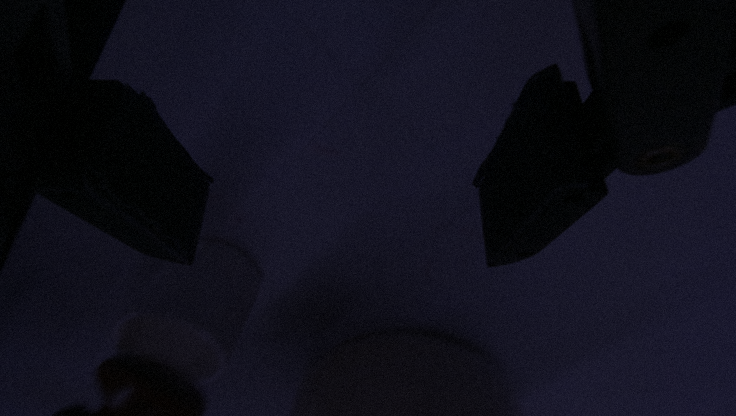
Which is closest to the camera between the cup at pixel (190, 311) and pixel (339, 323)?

cup at pixel (190, 311)

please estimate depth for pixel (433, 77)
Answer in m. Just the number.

0.184

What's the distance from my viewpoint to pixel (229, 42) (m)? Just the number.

0.184

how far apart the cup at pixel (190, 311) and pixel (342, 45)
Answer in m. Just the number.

0.157

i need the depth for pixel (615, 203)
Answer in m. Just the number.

0.210

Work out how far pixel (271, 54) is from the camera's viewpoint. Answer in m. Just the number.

0.186

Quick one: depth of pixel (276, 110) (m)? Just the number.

0.201

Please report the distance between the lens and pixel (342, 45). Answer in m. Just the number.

0.181

